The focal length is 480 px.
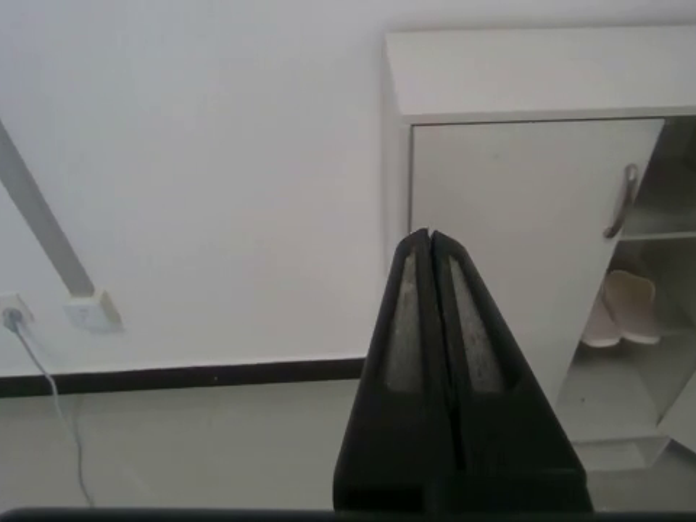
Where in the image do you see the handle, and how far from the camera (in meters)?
(627, 200), 0.530 meters

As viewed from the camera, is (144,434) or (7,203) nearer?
(7,203)

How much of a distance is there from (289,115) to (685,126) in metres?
0.694

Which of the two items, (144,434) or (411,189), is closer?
(411,189)

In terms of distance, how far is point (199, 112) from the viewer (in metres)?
0.806

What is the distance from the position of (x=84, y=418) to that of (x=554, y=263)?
1.167 m

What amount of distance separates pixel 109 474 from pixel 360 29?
1.075 m

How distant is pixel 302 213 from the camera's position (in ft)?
3.040

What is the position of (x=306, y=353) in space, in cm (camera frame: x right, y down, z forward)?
(-9.9, 22.7, 118.6)

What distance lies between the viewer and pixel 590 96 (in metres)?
0.484

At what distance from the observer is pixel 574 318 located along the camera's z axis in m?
0.675

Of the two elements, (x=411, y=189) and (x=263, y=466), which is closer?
(x=411, y=189)

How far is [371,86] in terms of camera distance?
2.533ft

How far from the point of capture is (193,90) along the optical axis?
78.5 cm

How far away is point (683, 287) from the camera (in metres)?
0.855

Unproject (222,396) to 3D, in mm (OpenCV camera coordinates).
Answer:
(-312, 342, 1229)

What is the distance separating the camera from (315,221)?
93.6cm

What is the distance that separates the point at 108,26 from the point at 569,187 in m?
0.683
